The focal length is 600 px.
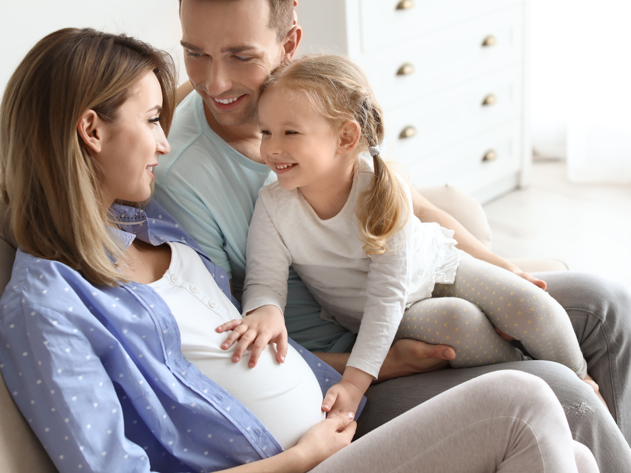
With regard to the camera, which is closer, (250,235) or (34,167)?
(34,167)

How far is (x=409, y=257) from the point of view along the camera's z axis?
4.14 feet

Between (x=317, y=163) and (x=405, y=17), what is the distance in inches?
59.9

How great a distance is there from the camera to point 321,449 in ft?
3.33

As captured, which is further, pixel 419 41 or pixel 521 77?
pixel 521 77

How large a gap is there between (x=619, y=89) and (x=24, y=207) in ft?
10.1

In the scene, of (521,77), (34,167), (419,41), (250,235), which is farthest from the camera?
(521,77)

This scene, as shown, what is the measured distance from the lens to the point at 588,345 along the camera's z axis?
1356 millimetres

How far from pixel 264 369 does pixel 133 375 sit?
0.25m

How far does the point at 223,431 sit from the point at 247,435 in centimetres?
4

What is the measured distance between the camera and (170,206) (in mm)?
1246

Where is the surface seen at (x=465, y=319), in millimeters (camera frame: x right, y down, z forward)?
(301, 167, 1204)

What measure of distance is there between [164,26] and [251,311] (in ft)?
5.13

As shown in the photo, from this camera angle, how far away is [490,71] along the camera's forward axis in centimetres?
294

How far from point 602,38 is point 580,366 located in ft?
7.87

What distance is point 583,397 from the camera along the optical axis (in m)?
1.10

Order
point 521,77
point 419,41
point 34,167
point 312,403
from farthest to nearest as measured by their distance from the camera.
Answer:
point 521,77 → point 419,41 → point 312,403 → point 34,167

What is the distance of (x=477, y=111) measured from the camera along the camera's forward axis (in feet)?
9.70

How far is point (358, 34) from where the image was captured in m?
2.33

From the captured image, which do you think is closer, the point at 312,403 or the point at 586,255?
the point at 312,403

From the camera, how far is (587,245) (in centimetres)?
268

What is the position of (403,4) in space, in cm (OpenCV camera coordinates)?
(36, -94, 245)

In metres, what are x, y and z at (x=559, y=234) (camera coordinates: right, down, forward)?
(1.14, -0.01, 2.81)
